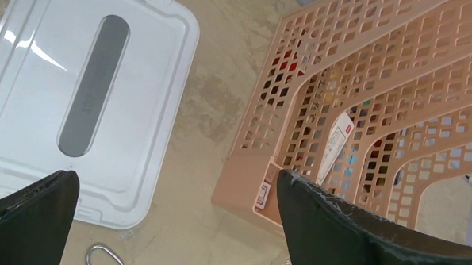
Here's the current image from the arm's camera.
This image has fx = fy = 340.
> Sideways bump of the white lid with the gripper: leading edge is left or right, camera view? Answer in JSON.
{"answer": "left"}
> Should the operator aim the camera further left or right to push the white lid out of the frame sooner? Answer in JSON.
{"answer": "right"}
> Relative to the peach organizer at x=388, y=53, is the camera's pointing error a rightward one? Answer in JSON.
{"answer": "no"}
> In a horizontally flipped print of this photo, which half, left or right, should you tell a friend to check for the part of the peach organizer at x=388, y=53? Answer in JSON.
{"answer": "left"}
